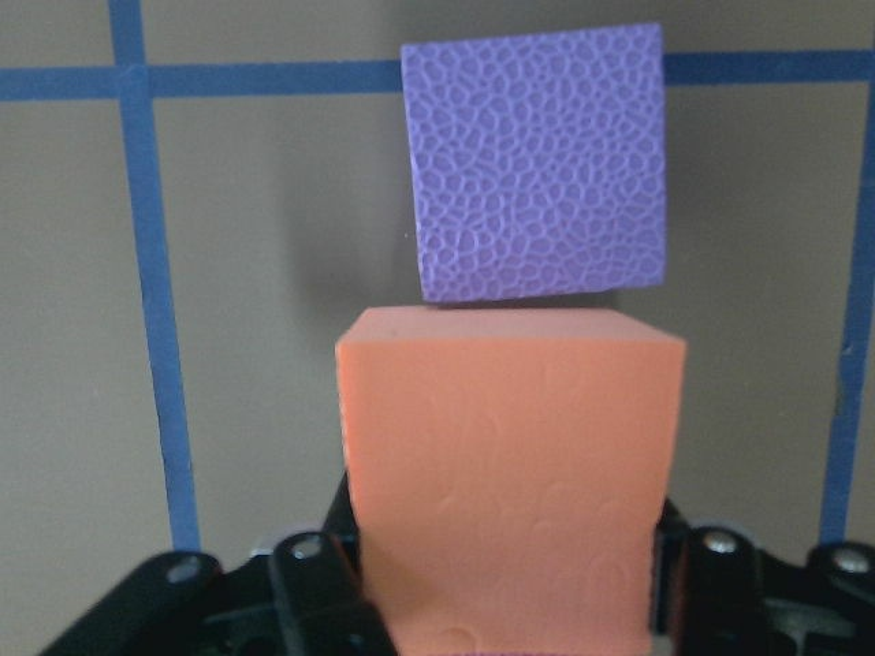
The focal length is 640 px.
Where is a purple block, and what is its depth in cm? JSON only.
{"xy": [540, 164], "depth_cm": 14.5}
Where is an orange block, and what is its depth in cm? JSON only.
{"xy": [514, 465], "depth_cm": 11.9}
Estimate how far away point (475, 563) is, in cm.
12.4
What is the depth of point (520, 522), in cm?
12.2
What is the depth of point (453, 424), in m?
0.117
